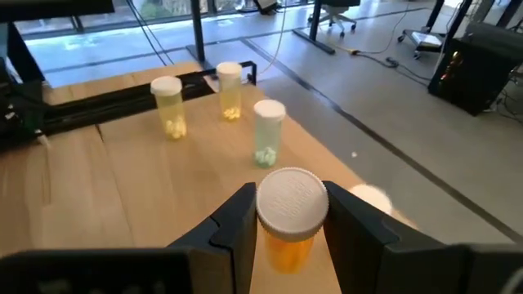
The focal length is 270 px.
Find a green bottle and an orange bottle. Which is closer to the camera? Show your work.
Green bottle: at (266, 132), depth ≈ 23.1 cm
Orange bottle: at (288, 219), depth ≈ 8.9 cm
Depths: 8.9 < 23.1
Closer: orange bottle
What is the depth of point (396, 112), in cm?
216.1
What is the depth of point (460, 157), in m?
1.789
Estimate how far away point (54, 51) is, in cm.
257.7
